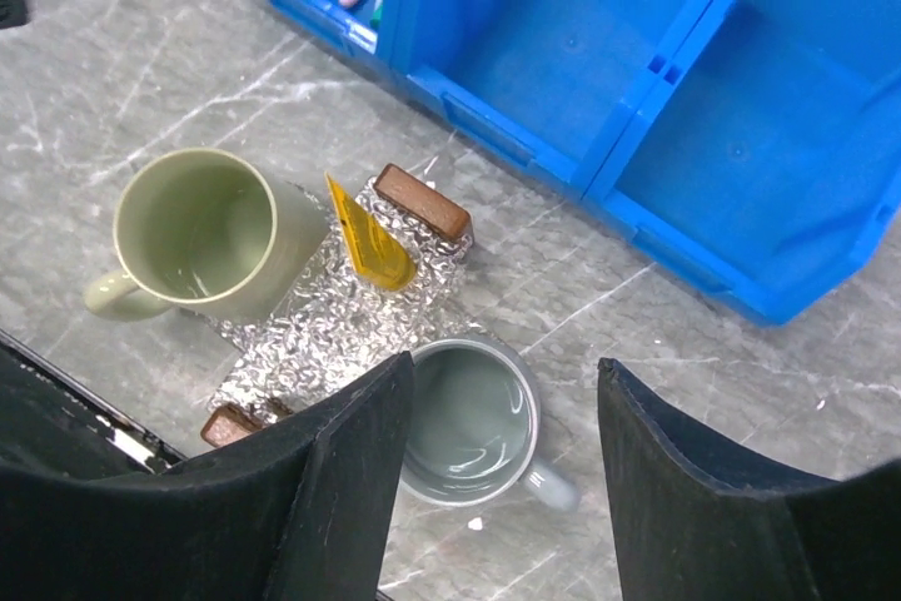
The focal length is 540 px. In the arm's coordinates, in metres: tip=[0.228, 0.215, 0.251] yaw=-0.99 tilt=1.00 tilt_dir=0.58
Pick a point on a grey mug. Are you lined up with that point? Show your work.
Grey mug: pixel (471, 457)
Going straight down, the gripper lands at: (510, 369)
Offset right in the picture ≈ -0.028 m
Offset up in the picture ≈ -0.062 m
Picture right, in the arm's axes = (cos(yaw), sin(yaw)) = (cos(-0.99), sin(-0.99)) = (0.549, -0.836)
Picture up, in the arm's axes = (-sin(yaw), cos(yaw)) = (0.836, 0.549)
Move = offset right · picture right + offset up · picture up = -0.028 · (0.549, -0.836) + (-0.062) · (0.836, 0.549) = (-0.067, -0.011) m
Goal = tip + move = (0.228, 0.215) + (-0.067, -0.011) = (0.161, 0.204) m
Length of the move = √((-0.067)² + (-0.011)²) = 0.068 m
Lined up (within 0.02 m)? 0.068 ≥ 0.02, so no
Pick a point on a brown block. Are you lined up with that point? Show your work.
Brown block: pixel (401, 188)
Going straight down, the gripper lands at: (510, 369)
Offset right in the picture ≈ -0.066 m
Offset up in the picture ≈ 0.105 m
Picture right, in the arm's axes = (cos(yaw), sin(yaw)) = (cos(-0.99), sin(-0.99)) = (0.549, -0.836)
Picture up, in the arm's axes = (-sin(yaw), cos(yaw)) = (0.836, 0.549)
Move = offset right · picture right + offset up · picture up = -0.066 · (0.549, -0.836) + 0.105 · (0.836, 0.549) = (0.052, 0.113) m
Goal = tip + move = (0.228, 0.215) + (0.052, 0.113) = (0.280, 0.328) m
Length of the move = √(0.052² + 0.113²) = 0.124 m
Lined up (within 0.02 m)? 0.124 ≥ 0.02, so no
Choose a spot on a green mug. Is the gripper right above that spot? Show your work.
Green mug: pixel (219, 228)
Going straight down, the gripper lands at: (510, 369)
Offset right in the picture ≈ -0.205 m
Offset up in the picture ≈ 0.096 m
Picture right, in the arm's axes = (cos(yaw), sin(yaw)) = (cos(-0.99), sin(-0.99)) = (0.549, -0.836)
Picture up, in the arm's axes = (-sin(yaw), cos(yaw)) = (0.836, 0.549)
Move = offset right · picture right + offset up · picture up = -0.205 · (0.549, -0.836) + 0.096 · (0.836, 0.549) = (-0.032, 0.224) m
Goal = tip + move = (0.228, 0.215) + (-0.032, 0.224) = (0.196, 0.439) m
Length of the move = √((-0.032)² + 0.224²) = 0.226 m
Lined up (within 0.02 m)? 0.226 ≥ 0.02, so no
